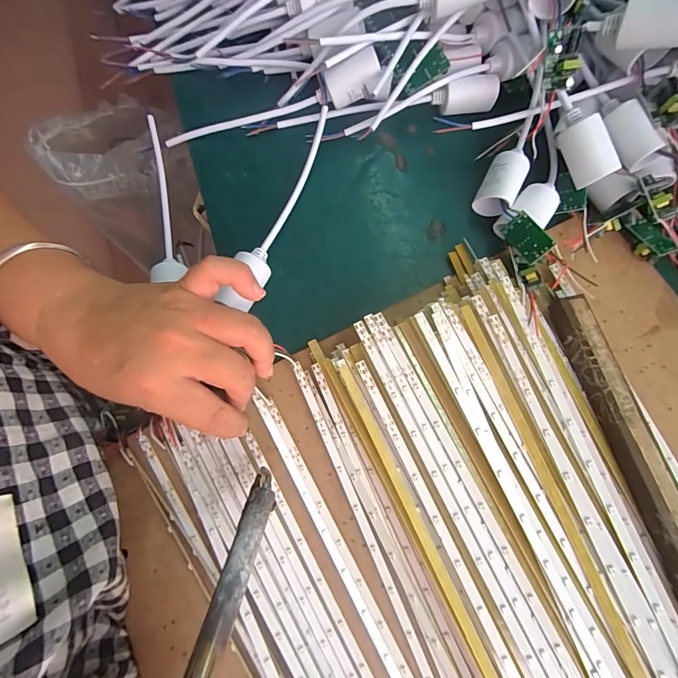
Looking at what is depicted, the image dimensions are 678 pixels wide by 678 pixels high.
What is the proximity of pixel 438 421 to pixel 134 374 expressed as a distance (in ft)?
0.552

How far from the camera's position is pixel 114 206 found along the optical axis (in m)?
0.452

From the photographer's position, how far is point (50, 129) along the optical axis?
43.6 cm

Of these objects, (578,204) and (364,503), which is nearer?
(364,503)

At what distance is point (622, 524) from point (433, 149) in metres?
0.301

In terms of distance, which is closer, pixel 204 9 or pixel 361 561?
pixel 361 561

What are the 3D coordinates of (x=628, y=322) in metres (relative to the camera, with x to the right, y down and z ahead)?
(0.217, -0.013, 0.274)

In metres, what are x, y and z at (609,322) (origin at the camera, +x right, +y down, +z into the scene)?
(0.201, -0.012, 0.273)

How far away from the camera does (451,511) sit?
8.28 inches

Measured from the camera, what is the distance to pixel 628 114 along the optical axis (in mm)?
258

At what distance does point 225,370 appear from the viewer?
202 millimetres

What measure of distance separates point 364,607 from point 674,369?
0.268 m

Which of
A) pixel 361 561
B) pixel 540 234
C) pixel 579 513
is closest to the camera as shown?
pixel 579 513

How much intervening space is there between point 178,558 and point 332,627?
0.335 feet

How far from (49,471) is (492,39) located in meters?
0.429

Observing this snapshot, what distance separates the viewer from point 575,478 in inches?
8.34

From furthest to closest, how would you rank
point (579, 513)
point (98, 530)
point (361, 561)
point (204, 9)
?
point (204, 9), point (361, 561), point (579, 513), point (98, 530)

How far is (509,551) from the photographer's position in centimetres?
20.3

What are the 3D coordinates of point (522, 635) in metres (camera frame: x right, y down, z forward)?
(0.097, 0.157, 0.195)

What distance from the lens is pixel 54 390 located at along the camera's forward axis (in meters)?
0.213

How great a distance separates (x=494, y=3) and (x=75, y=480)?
43.8cm

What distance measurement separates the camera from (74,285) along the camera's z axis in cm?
20.8
